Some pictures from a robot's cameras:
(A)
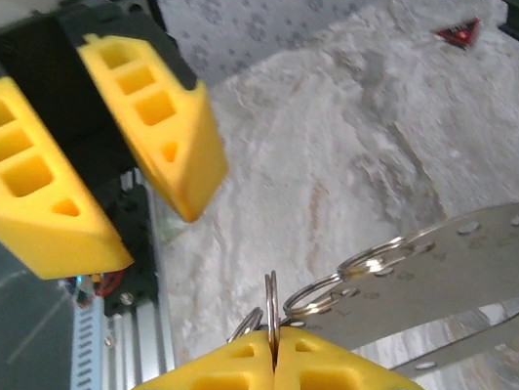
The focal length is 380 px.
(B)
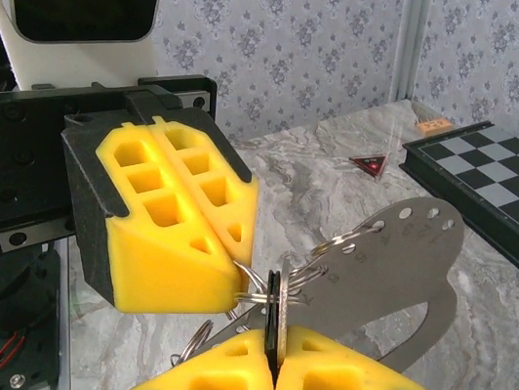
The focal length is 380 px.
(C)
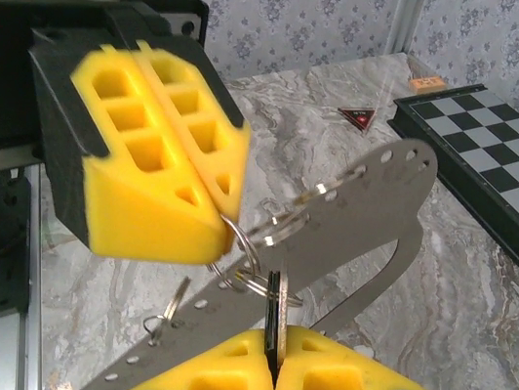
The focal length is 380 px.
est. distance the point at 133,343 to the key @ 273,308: 0.34 m
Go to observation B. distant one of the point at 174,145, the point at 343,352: The point at 174,145
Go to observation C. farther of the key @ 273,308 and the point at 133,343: The point at 133,343
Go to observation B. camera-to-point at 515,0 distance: 0.60 m
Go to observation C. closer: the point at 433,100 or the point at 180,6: The point at 180,6
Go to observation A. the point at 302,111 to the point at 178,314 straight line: 0.32 m
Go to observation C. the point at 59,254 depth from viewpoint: 0.44 m
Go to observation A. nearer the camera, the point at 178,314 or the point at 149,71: The point at 149,71
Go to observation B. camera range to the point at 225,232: 0.11 m
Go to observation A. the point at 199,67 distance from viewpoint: 0.71 m
